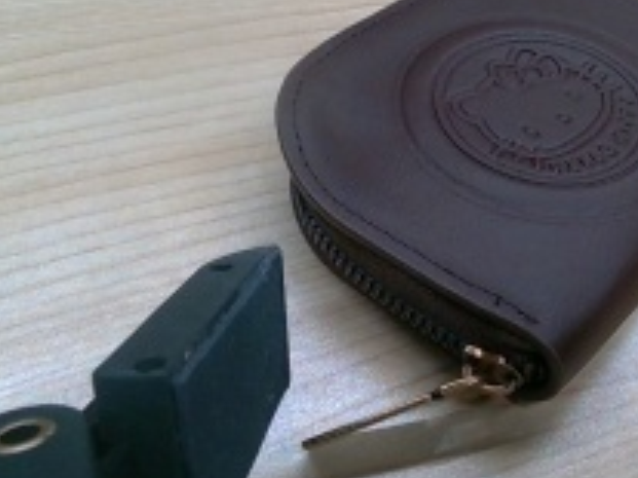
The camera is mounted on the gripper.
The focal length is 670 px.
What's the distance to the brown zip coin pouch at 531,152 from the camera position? Around 5.1 inches
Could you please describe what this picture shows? A dark brown zippered pouch with an embossed cartoon cat face in a round emblem lies on a pale wood-grain surface, with a dark gripper finger at the lower left.
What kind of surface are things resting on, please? They are resting on a light-coloured surface with a wood-grain look.
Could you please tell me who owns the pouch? Sorry, the photo can't show that.
